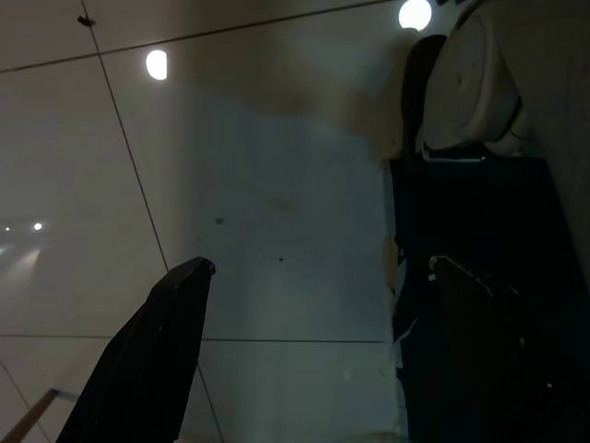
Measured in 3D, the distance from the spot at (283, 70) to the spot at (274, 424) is 0.821 metres.
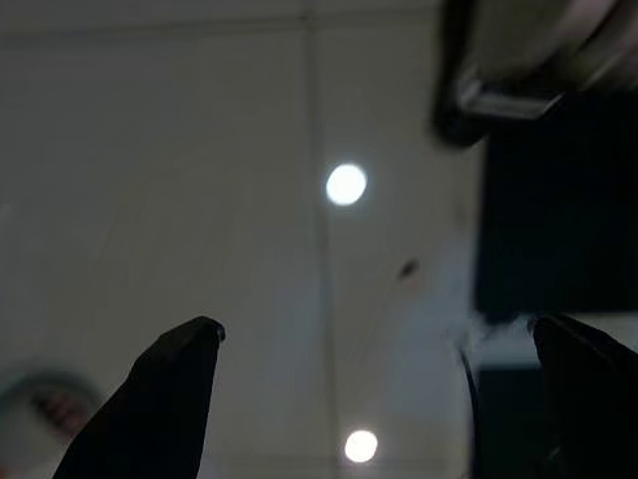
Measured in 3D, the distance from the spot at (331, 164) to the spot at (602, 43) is 0.406 metres.
